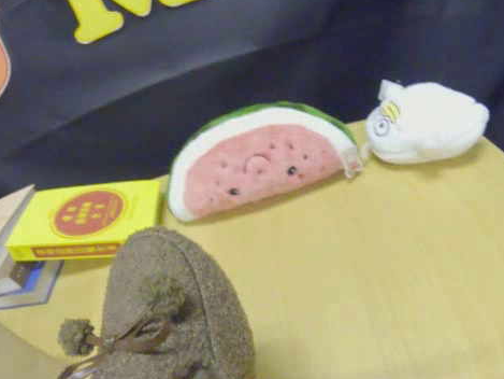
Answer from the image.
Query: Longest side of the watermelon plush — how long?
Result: 28.5 cm
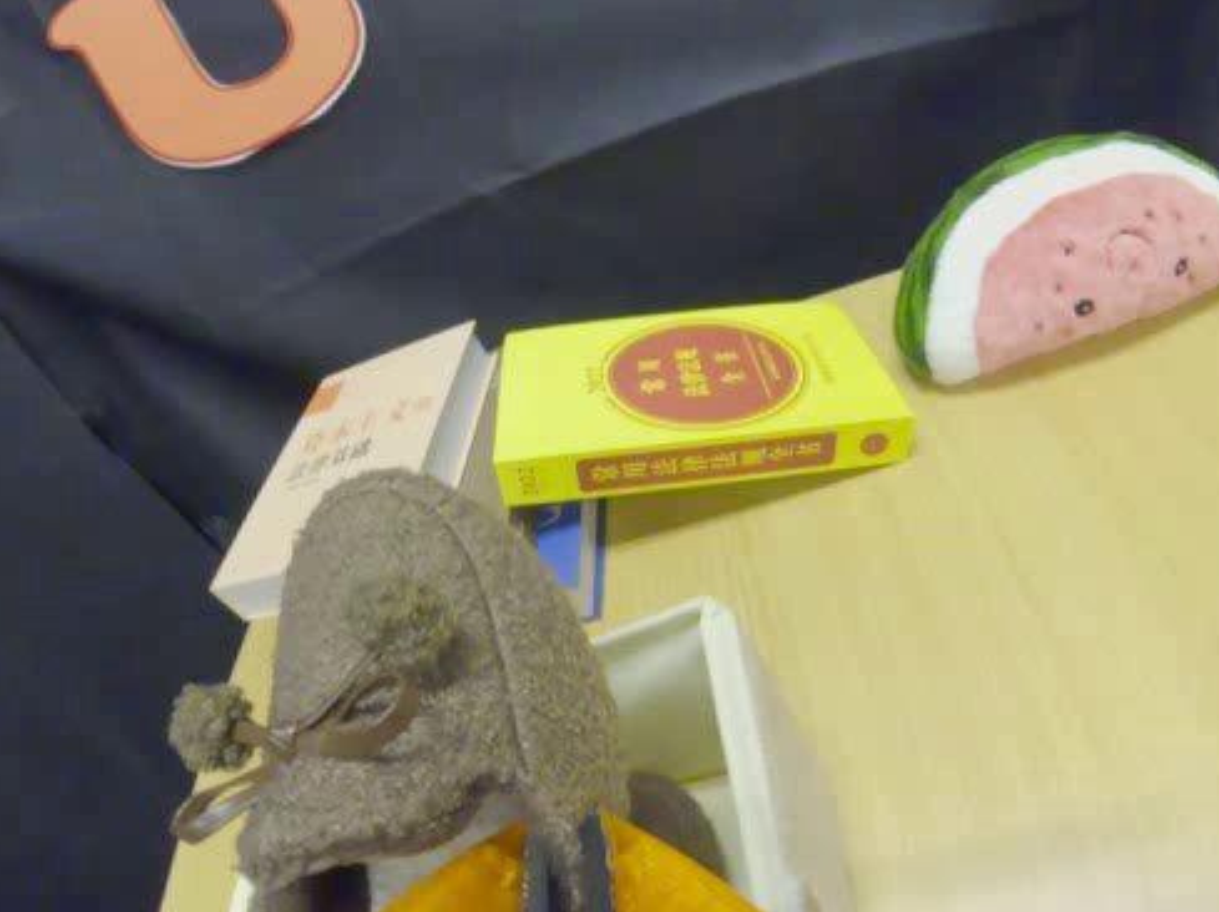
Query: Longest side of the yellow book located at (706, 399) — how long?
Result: 27.1 cm
